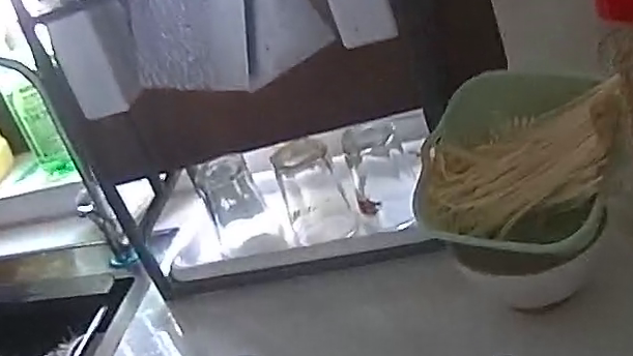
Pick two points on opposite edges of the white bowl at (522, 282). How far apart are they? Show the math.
True size ~ 8.9 cm
Opposite edges: (469, 281), (597, 260)
Size in pixels = sqrt((597 - 469)**2 + (281 - 260)**2) = 130 px
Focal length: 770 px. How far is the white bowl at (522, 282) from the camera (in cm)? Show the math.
Depth = focal length * true size / size in pixels = 770 * 8.9 / 130 = 52.7 cm
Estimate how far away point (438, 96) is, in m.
0.588
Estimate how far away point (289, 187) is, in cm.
71.5
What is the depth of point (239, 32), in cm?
56.7
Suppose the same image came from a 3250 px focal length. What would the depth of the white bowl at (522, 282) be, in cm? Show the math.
Depth = focal length * true size / size in pixels = 3250 * 8.9 / 130 = 222.5 cm
